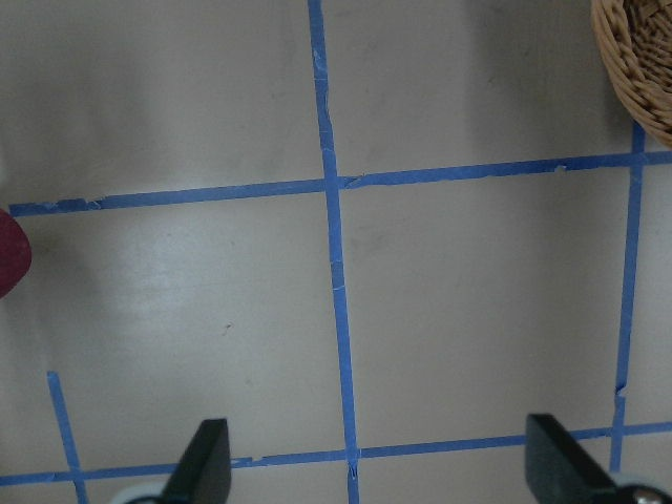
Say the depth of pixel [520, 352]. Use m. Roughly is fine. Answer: 0.41 metres
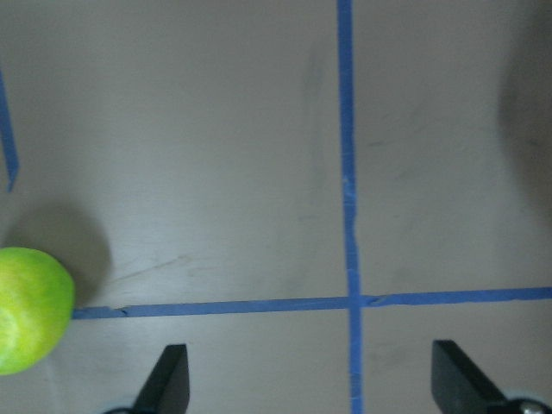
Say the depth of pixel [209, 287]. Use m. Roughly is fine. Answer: 0.31 metres
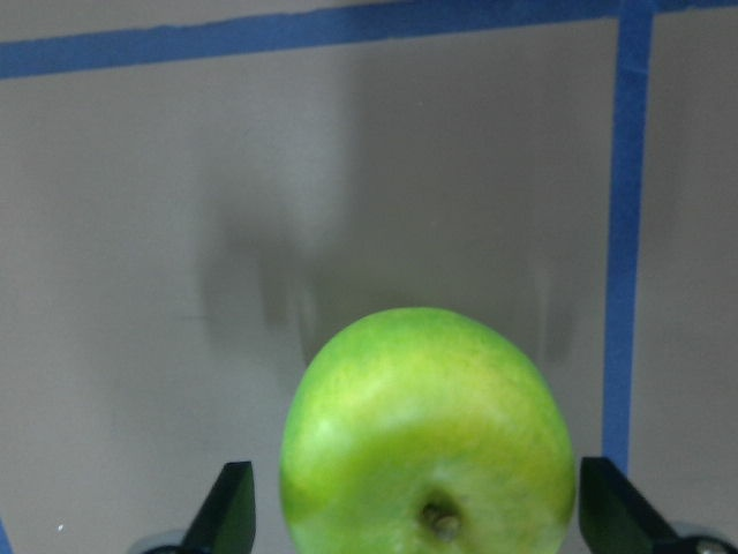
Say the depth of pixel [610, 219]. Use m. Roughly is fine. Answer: 0.17 metres
